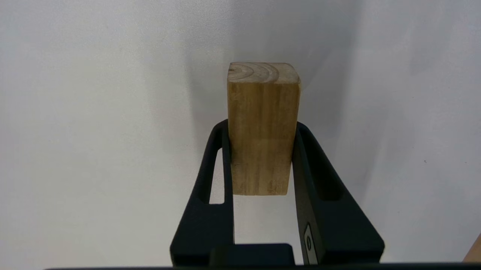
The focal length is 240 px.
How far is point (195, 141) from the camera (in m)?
0.149
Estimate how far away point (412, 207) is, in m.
0.176
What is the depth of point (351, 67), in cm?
12.7
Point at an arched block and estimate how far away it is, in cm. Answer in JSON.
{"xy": [262, 127], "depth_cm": 10.2}
